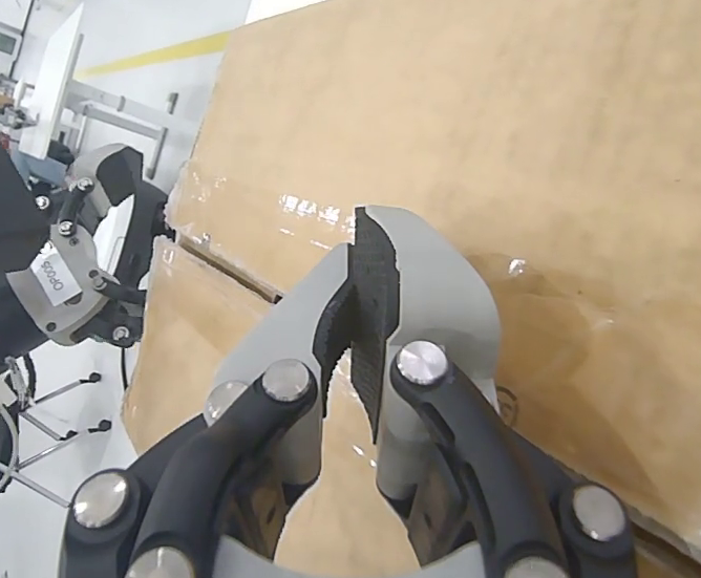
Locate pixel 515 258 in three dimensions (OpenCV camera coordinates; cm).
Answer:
(3.6, -0.7, 11.0)

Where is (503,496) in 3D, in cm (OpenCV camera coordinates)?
(2.0, 2.8, 6.8)

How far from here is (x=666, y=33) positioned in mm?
91

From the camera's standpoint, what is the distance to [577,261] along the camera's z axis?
10.0 centimetres

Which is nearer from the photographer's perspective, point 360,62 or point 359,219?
point 359,219

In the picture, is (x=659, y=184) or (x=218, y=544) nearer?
(x=218, y=544)

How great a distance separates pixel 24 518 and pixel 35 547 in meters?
0.34

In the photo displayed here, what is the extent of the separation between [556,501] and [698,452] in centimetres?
2.9

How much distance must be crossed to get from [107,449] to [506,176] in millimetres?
2739

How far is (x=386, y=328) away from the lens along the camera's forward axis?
3.96 inches

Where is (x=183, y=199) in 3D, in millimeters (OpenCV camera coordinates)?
(-88, -45, 256)

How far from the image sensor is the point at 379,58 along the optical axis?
0.16 metres

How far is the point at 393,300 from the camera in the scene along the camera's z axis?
0.328 ft

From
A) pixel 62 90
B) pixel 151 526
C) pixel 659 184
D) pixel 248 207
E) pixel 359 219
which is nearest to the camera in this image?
pixel 151 526

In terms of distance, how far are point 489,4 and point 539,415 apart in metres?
0.10

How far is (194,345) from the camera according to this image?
225 mm

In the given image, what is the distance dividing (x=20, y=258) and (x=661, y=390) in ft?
0.89

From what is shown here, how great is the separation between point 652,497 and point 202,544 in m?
0.07

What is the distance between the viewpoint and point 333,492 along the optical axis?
0.476 feet

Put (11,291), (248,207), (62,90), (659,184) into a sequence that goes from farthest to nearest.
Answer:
(62,90) → (11,291) → (248,207) → (659,184)

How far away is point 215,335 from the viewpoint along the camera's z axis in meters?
0.21

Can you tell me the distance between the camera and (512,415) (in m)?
0.11
